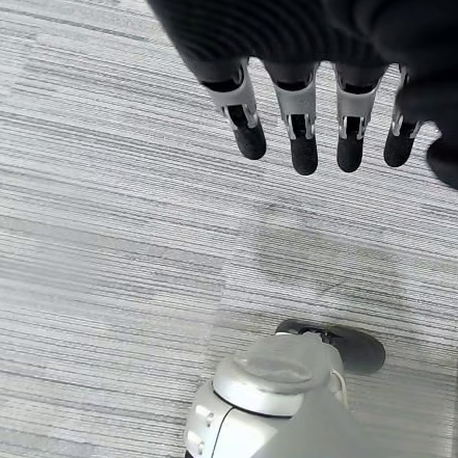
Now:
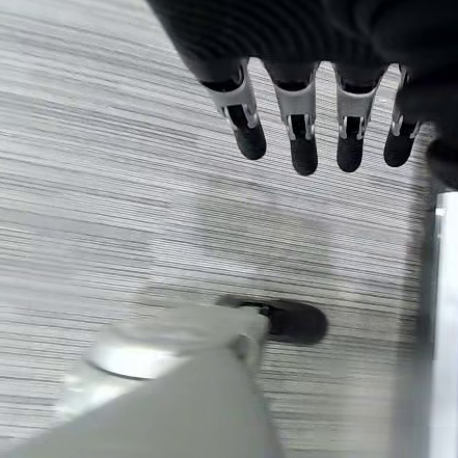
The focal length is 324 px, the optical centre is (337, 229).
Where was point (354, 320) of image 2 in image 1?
[413, 351]
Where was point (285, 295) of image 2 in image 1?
[343, 322]
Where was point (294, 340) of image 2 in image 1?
[352, 368]
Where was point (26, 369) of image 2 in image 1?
[111, 381]
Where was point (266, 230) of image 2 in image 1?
[323, 257]
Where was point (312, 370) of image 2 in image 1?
[369, 399]
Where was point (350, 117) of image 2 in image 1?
on the gripper
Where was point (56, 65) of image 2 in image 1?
[148, 110]
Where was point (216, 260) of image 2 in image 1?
[279, 285]
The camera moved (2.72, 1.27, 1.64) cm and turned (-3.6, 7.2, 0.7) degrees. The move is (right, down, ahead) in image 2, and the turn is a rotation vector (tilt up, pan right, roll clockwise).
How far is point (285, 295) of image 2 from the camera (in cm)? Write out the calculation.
In image 1: (343, 322)
Lens distortion: small
Without the rotation = (343, 322) rotated by (3.6, -7.2, -0.7) degrees = (303, 301)
Disparity in x = 303 - 285 = 18 px
Pixels from centre = 303 - 337 = -34 px
Depth = (focal length * move right - pixels from centre * move ahead) / disparity = (324 * 2.72 - (-34) * 1.64) / 18 = (881.28 - (-55.76)) / 18 = 937.04 / 18 = 52.1 cm
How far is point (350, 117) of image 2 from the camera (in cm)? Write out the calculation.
In image 1: it moves with the camera, so can't triangulate
Estimated depth ~ 15.8 cm
